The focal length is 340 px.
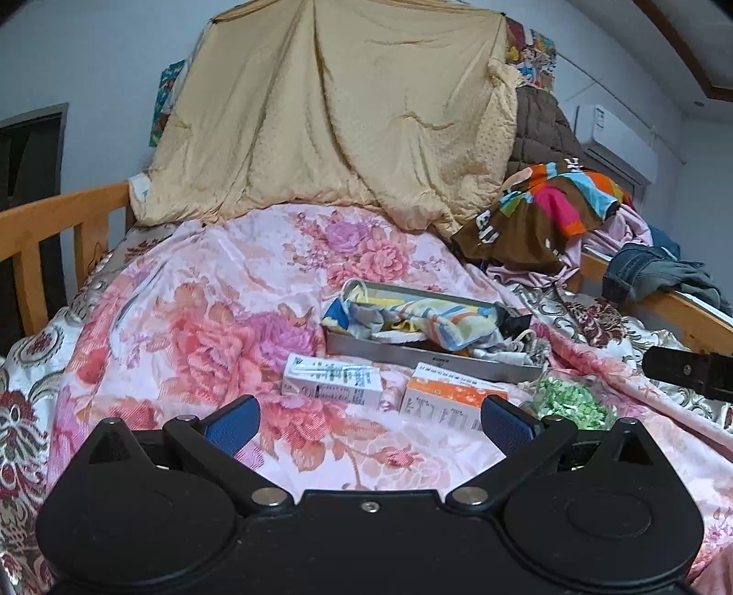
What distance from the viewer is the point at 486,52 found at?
1.06m

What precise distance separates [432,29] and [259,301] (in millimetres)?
1370

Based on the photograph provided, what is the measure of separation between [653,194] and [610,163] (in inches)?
30.13

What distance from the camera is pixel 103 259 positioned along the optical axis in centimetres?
50.6

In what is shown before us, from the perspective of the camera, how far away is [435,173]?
107.0 centimetres

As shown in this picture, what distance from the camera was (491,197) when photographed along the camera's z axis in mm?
936

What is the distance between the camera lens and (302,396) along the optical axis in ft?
1.14

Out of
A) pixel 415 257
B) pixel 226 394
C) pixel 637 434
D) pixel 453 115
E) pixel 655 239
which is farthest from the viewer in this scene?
pixel 655 239

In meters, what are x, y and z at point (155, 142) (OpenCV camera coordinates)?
(-0.833, -0.671, 1.006)

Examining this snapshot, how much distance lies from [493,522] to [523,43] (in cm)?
194.3

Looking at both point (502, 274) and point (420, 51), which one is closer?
point (502, 274)

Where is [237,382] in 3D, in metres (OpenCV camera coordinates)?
(-0.147, 0.073, 0.355)

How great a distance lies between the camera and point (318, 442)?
11.60 inches

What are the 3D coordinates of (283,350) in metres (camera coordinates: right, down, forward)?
(-0.114, 0.045, 0.439)

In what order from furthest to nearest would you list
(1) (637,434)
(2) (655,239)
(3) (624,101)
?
(2) (655,239), (3) (624,101), (1) (637,434)

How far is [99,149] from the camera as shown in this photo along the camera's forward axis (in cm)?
93.8

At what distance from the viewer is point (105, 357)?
0.24m

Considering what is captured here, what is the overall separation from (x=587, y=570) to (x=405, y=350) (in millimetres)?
438

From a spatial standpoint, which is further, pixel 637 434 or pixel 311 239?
pixel 311 239

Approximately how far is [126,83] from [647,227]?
6.417 ft

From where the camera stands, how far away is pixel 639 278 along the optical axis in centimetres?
55.0

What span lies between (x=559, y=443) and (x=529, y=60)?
1.90m
